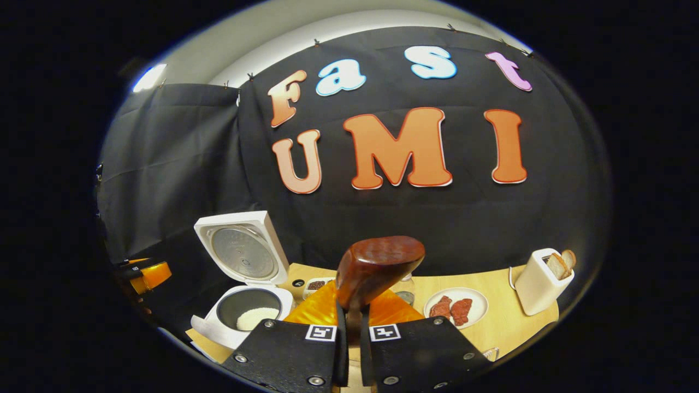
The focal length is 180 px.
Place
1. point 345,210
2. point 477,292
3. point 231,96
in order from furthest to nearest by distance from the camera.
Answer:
point 231,96
point 345,210
point 477,292

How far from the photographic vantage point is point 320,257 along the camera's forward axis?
908 mm

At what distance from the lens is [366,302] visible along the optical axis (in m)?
0.086

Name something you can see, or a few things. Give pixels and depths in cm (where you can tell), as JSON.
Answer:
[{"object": "white holder", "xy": [541, 284]}, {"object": "wooden spoon", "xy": [378, 268], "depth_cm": 6.4}, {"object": "cooker", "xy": [240, 310], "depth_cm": 39.5}, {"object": "plate", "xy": [478, 305], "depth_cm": 32.9}]

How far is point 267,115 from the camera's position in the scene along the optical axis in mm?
769

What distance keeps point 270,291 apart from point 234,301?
0.515 ft

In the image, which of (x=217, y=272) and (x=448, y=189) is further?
(x=217, y=272)

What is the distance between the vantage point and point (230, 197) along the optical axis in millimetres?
909

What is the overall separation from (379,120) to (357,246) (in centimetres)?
59.3

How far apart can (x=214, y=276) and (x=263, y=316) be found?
632 millimetres

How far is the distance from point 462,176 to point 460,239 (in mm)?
263

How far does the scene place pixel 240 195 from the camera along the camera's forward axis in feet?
3.197

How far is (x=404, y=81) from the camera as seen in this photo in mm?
472

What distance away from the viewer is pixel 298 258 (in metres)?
1.020

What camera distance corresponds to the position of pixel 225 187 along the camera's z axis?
878 millimetres

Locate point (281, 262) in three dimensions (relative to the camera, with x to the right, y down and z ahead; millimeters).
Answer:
(-169, 173, 384)

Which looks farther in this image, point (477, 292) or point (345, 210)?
point (345, 210)

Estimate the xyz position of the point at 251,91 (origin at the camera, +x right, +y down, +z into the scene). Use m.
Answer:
(-0.630, -0.785, 0.779)
